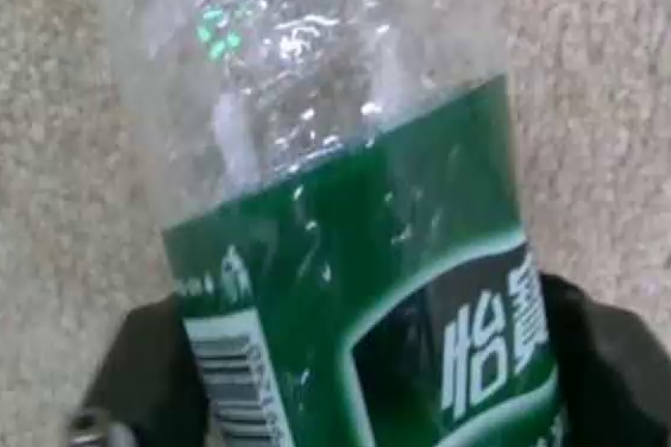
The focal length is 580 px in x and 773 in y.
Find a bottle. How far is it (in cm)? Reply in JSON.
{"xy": [419, 348], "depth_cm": 8.4}
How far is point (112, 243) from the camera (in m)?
0.13
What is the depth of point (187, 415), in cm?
10.1
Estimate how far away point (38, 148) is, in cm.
12.9
